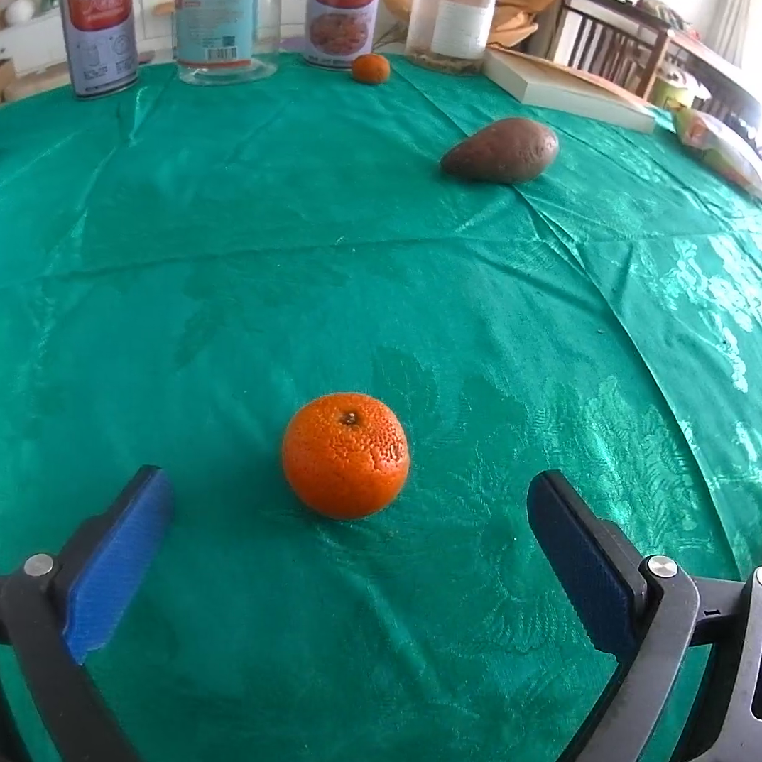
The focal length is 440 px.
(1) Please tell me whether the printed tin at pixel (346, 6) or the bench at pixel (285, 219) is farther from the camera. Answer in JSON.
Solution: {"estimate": "printed tin"}
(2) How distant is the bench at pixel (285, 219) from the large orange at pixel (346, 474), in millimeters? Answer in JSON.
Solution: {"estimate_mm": 128}
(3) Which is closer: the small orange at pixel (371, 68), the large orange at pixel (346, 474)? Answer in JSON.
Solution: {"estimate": "large orange"}
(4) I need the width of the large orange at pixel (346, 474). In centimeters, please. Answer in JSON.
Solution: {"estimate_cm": 3.2}
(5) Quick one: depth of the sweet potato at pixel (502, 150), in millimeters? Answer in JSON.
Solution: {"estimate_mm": 208}
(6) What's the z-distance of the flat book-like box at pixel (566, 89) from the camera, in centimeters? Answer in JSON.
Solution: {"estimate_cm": 33.6}
